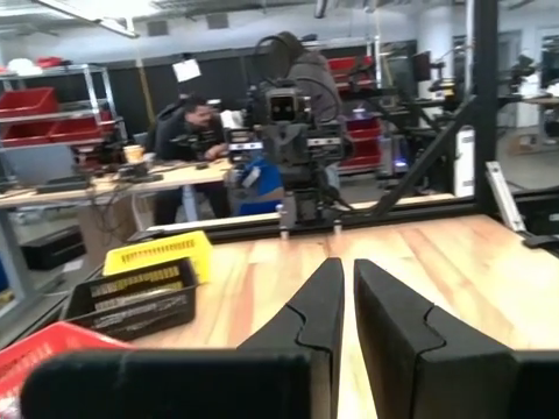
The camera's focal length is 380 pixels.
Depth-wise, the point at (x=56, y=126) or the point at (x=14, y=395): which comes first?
The point at (x=14, y=395).
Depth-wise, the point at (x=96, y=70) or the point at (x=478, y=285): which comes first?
The point at (x=478, y=285).
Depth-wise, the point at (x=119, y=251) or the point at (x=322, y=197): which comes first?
The point at (x=119, y=251).
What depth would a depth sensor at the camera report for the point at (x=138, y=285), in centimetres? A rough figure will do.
55cm.
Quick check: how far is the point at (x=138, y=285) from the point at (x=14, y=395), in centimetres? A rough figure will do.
19cm.
